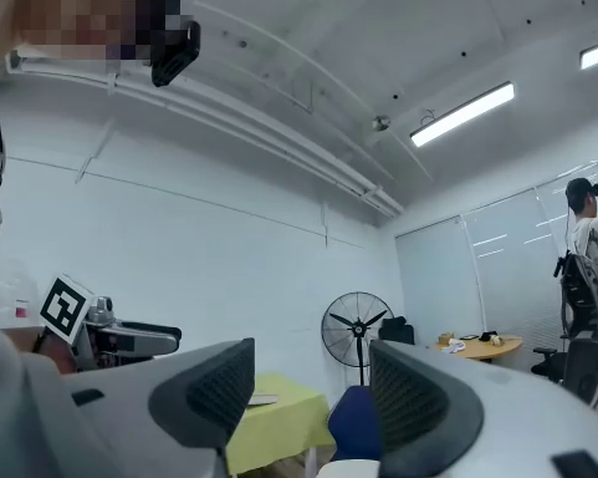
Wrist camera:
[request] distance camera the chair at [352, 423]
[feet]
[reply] approximately 2.3 ft
